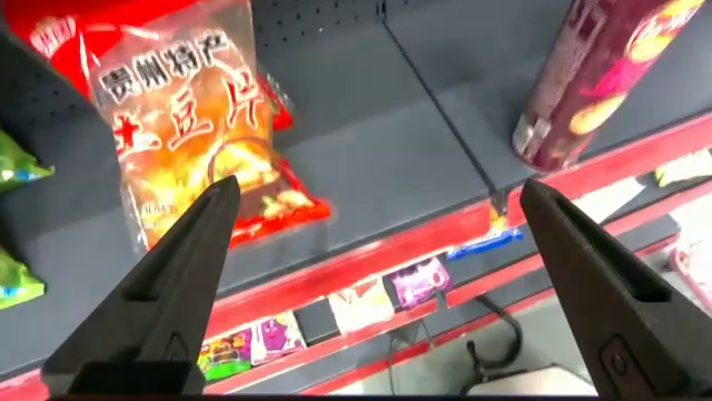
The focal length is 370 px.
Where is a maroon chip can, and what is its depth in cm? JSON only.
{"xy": [616, 33], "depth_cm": 23.0}
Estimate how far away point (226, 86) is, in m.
0.31
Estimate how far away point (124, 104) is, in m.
0.31
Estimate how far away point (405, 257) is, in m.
0.36
